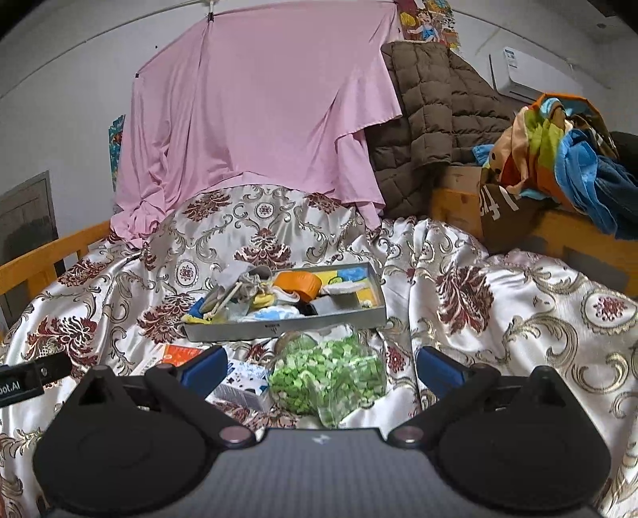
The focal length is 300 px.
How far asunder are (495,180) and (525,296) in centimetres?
29.6

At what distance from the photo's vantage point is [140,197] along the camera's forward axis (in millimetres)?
1085

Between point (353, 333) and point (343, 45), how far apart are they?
1292 mm

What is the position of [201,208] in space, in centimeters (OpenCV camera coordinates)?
(-37.8, -21.4, 85.0)

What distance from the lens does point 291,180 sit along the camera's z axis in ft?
3.74

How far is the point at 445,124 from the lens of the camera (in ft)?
2.27

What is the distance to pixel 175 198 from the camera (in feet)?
3.55

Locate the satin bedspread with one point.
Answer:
(499, 303)

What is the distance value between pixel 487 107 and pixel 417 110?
0.956ft

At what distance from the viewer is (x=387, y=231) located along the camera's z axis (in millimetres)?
882

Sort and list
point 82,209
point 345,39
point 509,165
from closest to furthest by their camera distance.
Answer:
point 509,165, point 345,39, point 82,209

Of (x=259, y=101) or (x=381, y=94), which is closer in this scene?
(x=381, y=94)

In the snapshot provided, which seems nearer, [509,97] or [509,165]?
[509,165]

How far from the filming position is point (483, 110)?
77.2 cm

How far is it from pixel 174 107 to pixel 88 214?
70.1 cm

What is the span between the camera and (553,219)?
0.40 metres

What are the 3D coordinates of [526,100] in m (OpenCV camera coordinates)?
(1.194, -1.037, 1.194)

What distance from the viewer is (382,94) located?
81.7cm

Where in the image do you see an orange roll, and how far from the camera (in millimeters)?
(299, 287), 503 millimeters
